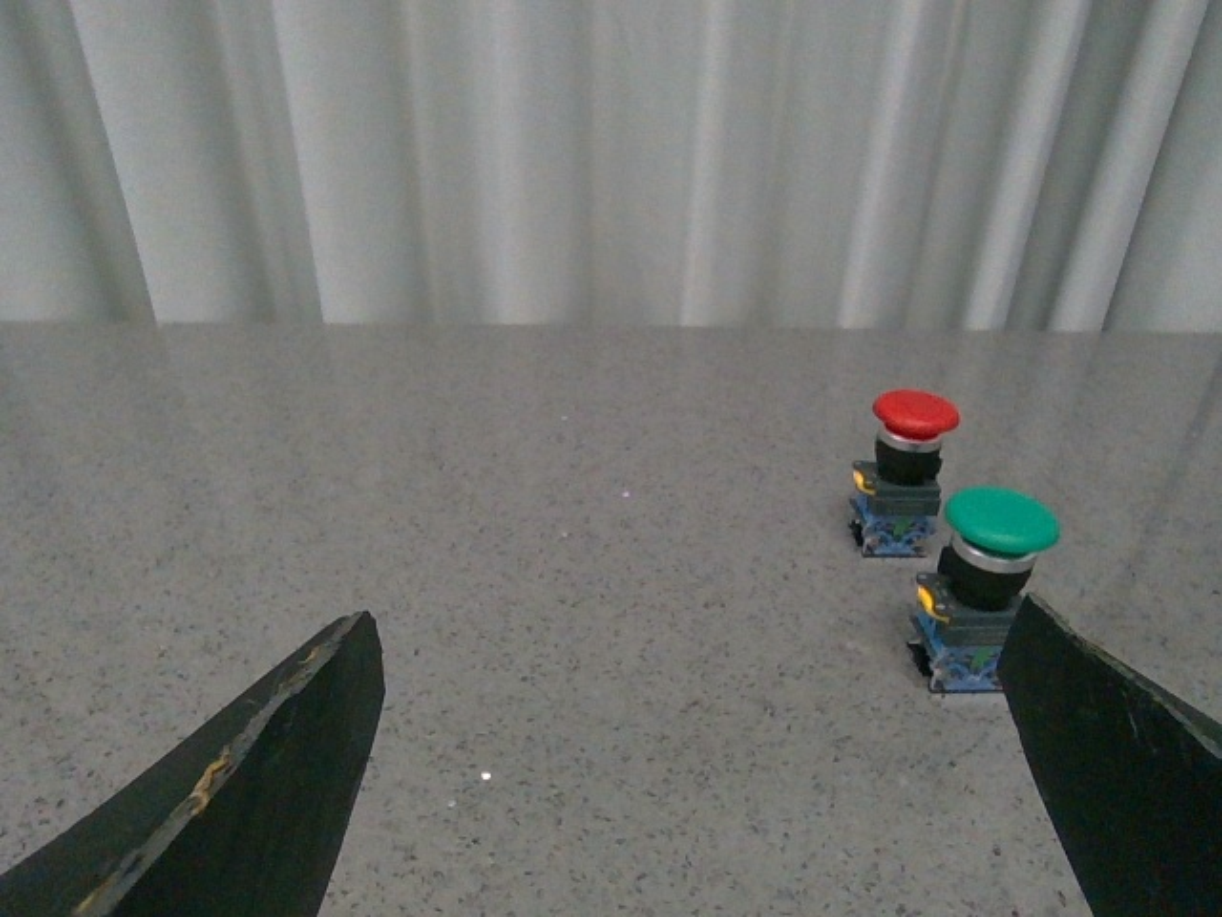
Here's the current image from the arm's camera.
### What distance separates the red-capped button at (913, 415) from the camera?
34.2 cm

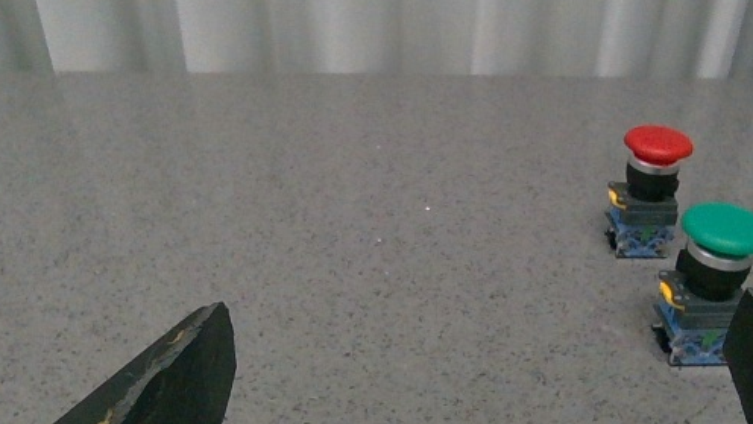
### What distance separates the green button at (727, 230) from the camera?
27.0 cm

